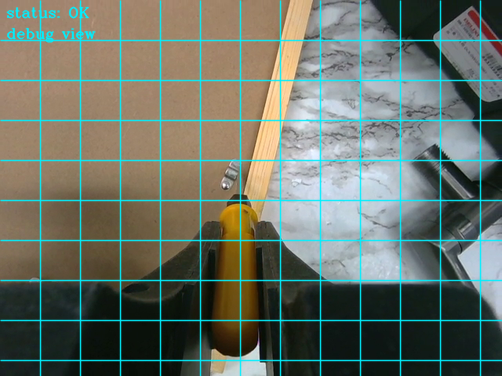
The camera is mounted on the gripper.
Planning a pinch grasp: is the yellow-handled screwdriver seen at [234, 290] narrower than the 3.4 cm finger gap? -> Yes.
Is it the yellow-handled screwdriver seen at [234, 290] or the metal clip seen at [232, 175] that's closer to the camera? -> Closer: the yellow-handled screwdriver
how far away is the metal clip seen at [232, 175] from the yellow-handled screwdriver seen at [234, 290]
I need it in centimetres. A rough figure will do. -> The distance is about 12 cm.
